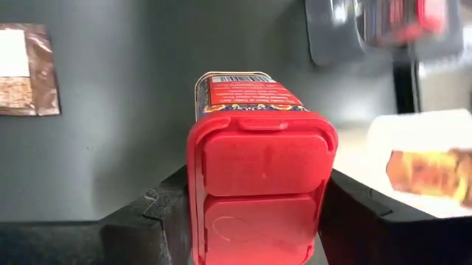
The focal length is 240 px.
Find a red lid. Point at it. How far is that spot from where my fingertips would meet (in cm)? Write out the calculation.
Where the fingertips would meet: pixel (257, 172), depth ~ 10.9 cm
Red lid: pixel (258, 158), depth ~ 7.1 cm
Forward = object depth - fingertip depth = 7.1 - 10.9 = -3.8 cm
Right of the fingertips ~ -0.4 cm
Down from the fingertips ~ -1.0 cm
Distance = sqrt(forward**2 + right**2 + down**2) = sqrt((-3.8)**2 + (-0.4)**2 + (-1.0)**2) = 3.9 cm
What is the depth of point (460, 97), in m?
0.454
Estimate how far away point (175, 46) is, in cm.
25.8
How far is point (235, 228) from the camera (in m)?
0.080
